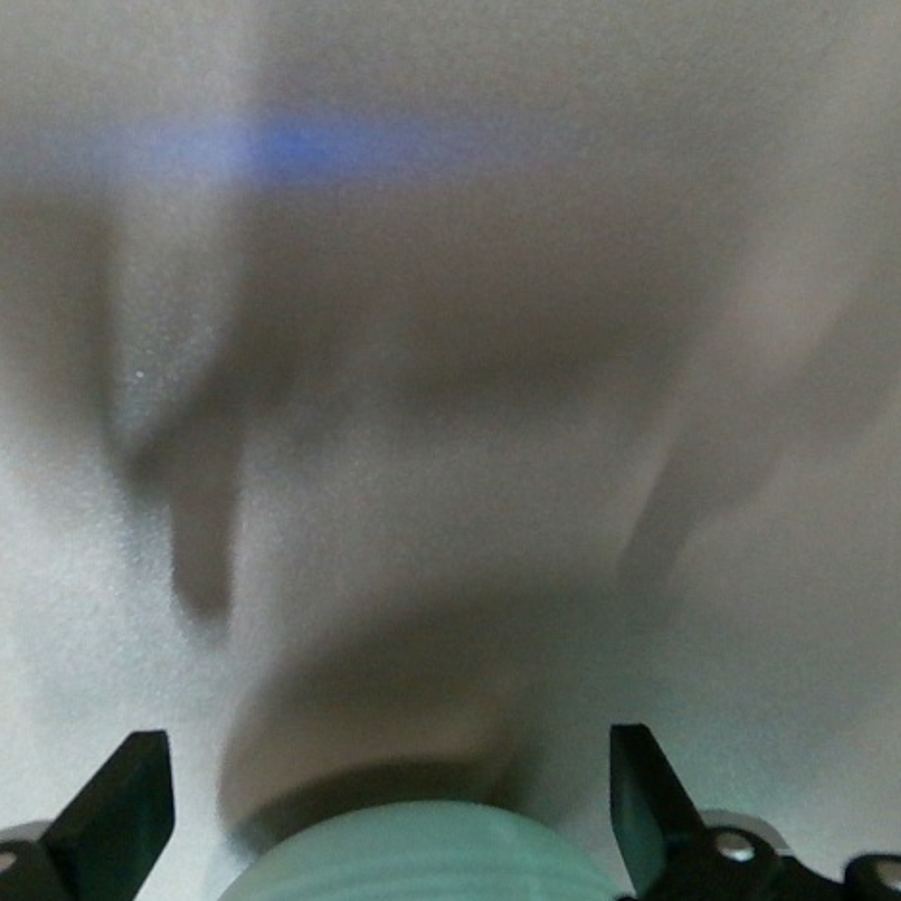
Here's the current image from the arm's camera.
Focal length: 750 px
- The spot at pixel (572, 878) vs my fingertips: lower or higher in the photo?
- lower
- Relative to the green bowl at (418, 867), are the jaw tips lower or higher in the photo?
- higher
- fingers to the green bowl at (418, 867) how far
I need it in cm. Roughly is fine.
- 3 centimeters
